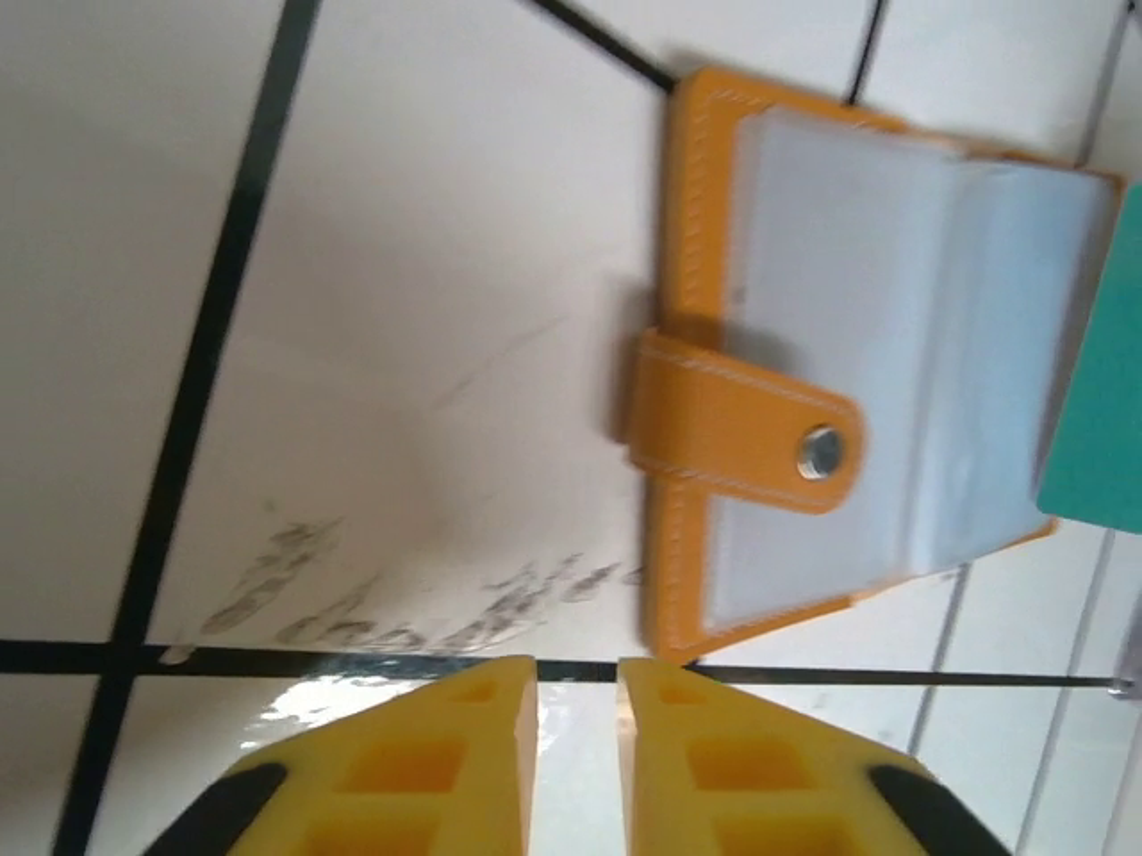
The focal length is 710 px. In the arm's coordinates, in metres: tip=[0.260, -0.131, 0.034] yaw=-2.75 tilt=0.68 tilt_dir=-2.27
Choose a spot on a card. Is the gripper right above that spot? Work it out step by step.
Card: pixel (1092, 411)
Where the gripper would land: (489, 624)
Error right in the image: about 0.169 m
Error up in the image: about 0.024 m
Image right, in the arm's axes = (cos(yaw), sin(yaw)) = (cos(-2.75), sin(-2.75)) = (-0.924, -0.382)
Image up, in the arm's axes = (-sin(yaw), cos(yaw)) = (0.382, -0.924)
Move = error right * image right + error up * image up = 0.169 * (-0.924, -0.382) + 0.024 * (0.382, -0.924) = (-0.147, -0.087) m
New position = tip + move = (0.260, -0.131) + (-0.147, -0.087) = (0.113, -0.218) m
Distance to move = sqrt((-0.147)^2 + (-0.087)^2) = 0.171 m
Lined up (within 0.02 m)? 0.171 >= 0.02, so no
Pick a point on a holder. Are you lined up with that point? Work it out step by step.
Holder: pixel (857, 341)
Where the gripper would land: (489, 624)
Error right in the image: about 0.079 m
Error up in the image: about 0.044 m
Image right, in the arm's axes = (cos(yaw), sin(yaw)) = (cos(-2.75), sin(-2.75)) = (-0.924, -0.382)
Image up, in the arm's axes = (-sin(yaw), cos(yaw)) = (0.382, -0.924)
Move = error right * image right + error up * image up = 0.079 * (-0.924, -0.382) + 0.044 * (0.382, -0.924) = (-0.056, -0.071) m
New position = tip + move = (0.260, -0.131) + (-0.056, -0.071) = (0.204, -0.202) m
Distance to move = sqrt((-0.056)^2 + (-0.071)^2) = 0.090 m
Lined up (within 0.02 m)? 0.090 >= 0.02, so no
